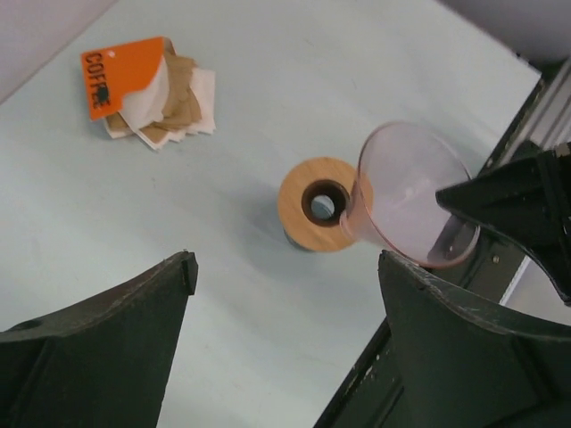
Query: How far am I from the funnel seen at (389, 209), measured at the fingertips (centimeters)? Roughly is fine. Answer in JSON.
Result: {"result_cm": 18}
